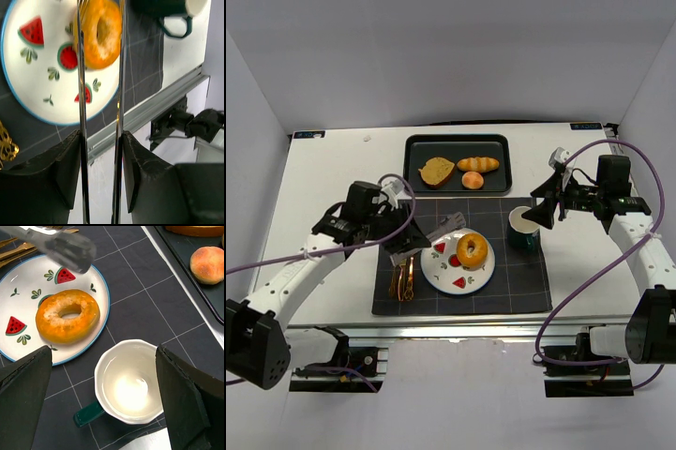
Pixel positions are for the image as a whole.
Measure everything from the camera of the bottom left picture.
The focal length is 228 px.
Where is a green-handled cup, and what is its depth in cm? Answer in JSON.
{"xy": [130, 381], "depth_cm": 32.4}
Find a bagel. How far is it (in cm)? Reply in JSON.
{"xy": [67, 315], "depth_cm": 35.3}
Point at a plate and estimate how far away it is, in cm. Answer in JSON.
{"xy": [15, 300], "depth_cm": 39.3}
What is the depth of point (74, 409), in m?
0.326
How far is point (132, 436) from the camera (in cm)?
30.4
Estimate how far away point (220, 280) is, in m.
0.360
